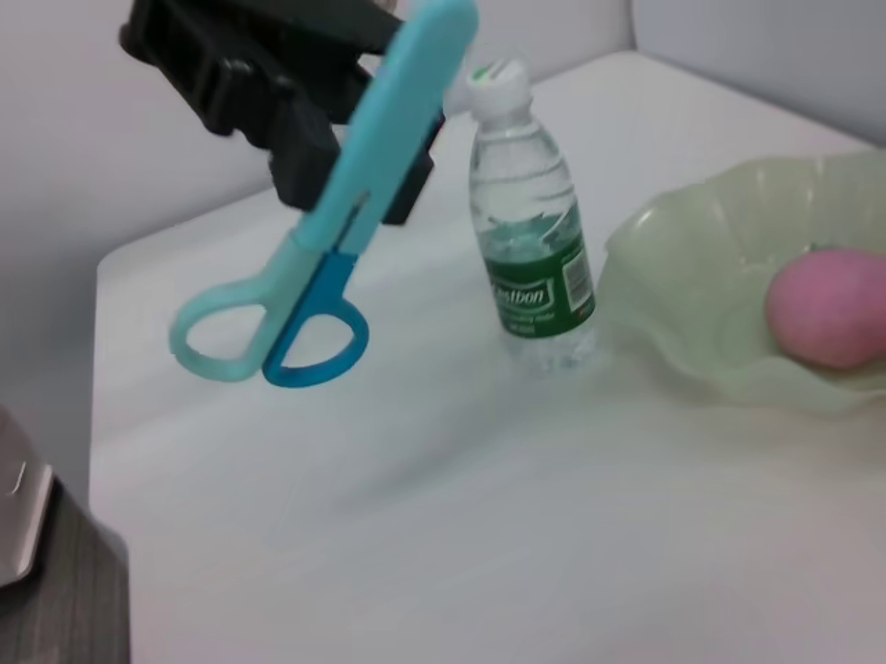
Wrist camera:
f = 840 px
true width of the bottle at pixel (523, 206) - 2.2in
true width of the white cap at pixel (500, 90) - 1.2in
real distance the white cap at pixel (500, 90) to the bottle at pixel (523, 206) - 2.5in
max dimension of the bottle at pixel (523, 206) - 7.1in
